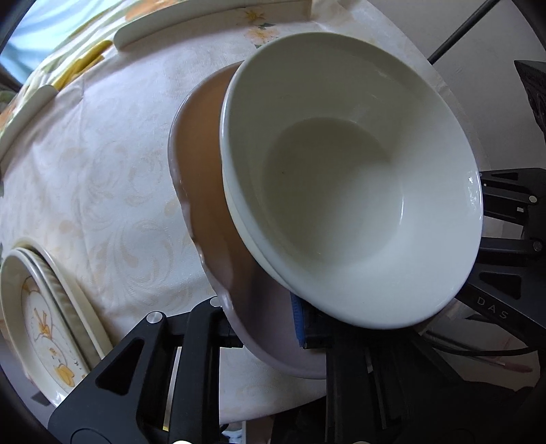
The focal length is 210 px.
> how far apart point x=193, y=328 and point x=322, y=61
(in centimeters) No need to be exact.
I get 12cm.
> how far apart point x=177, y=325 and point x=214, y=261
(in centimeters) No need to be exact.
I get 3cm.
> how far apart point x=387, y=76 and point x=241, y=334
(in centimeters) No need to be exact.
I get 13cm.
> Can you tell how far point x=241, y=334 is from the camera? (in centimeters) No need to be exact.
6cm or so.
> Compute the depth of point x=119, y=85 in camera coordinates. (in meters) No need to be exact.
The camera is 0.14m from point x=119, y=85.
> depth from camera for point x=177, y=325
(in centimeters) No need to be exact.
It's about 7cm away.
